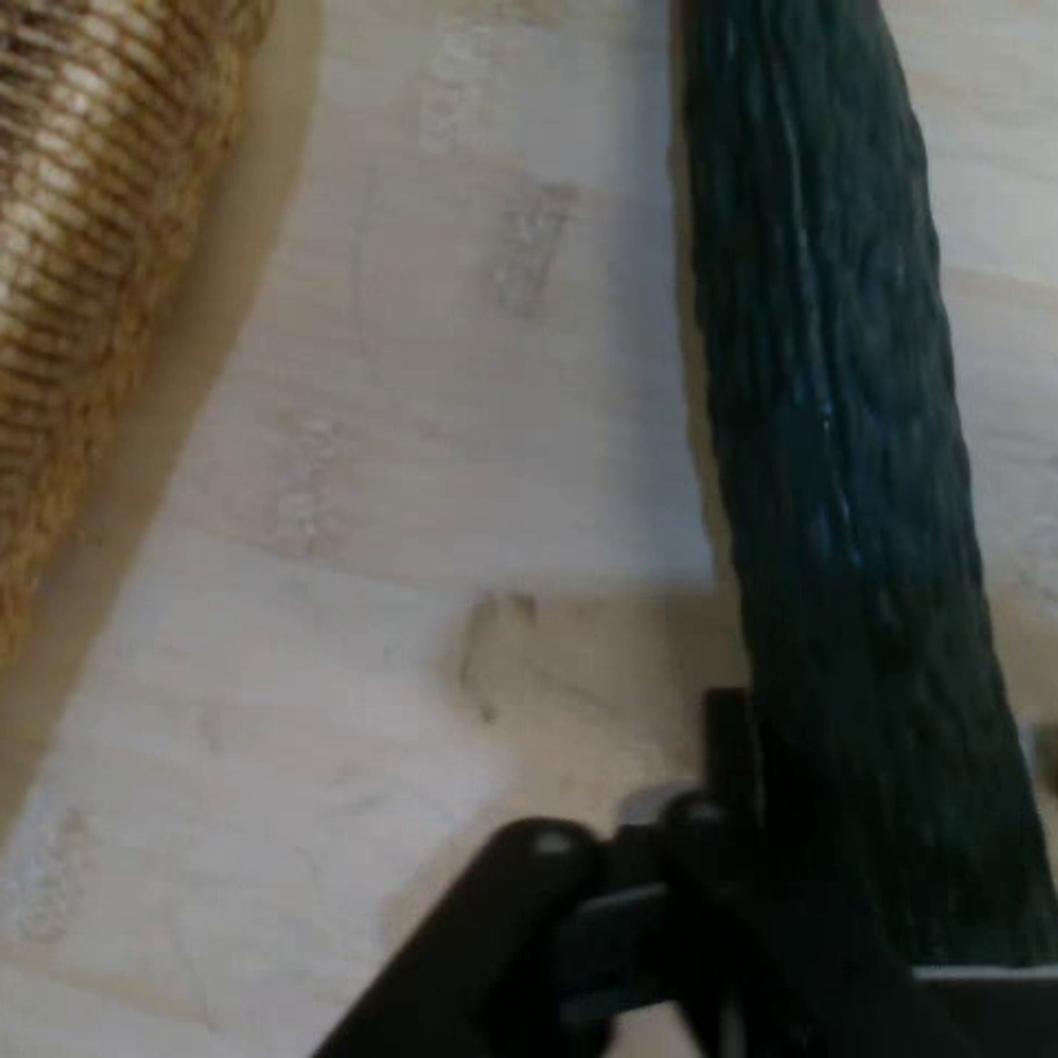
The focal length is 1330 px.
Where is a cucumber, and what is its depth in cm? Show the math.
Position in the image: (898, 776)
Endpoints: (727, 508), (968, 465)
Span in the image = sqrt((968 - 727)^2 + (508 - 465)^2) = 245 px
True span ≈ 3.5 cm
Depth = focal length * true span / span in the image = 1330 * 3.5 / 245 = 19.0 cm
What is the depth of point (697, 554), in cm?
22.0
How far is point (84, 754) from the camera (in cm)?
22.9
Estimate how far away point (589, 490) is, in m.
0.223
